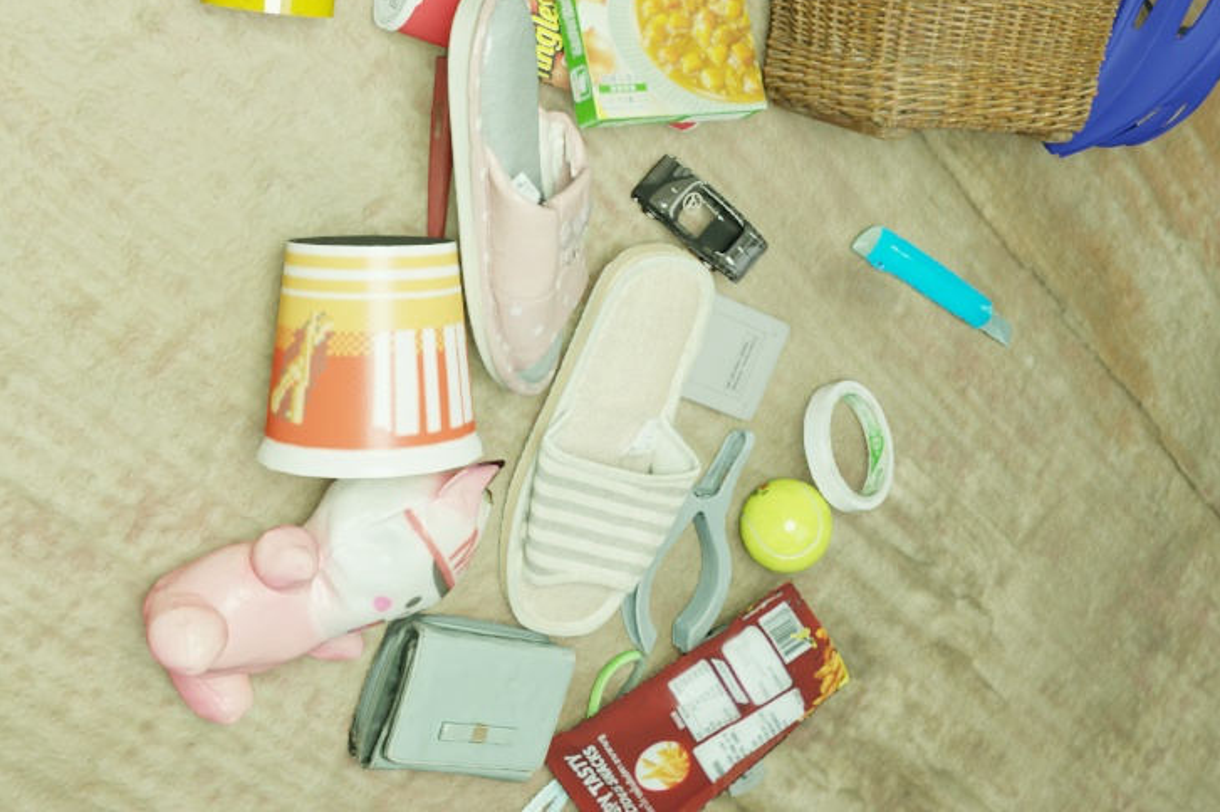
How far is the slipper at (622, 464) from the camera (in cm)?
99.1
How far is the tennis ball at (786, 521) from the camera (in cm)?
108.8
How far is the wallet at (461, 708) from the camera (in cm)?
98.4
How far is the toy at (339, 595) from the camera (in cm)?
89.0
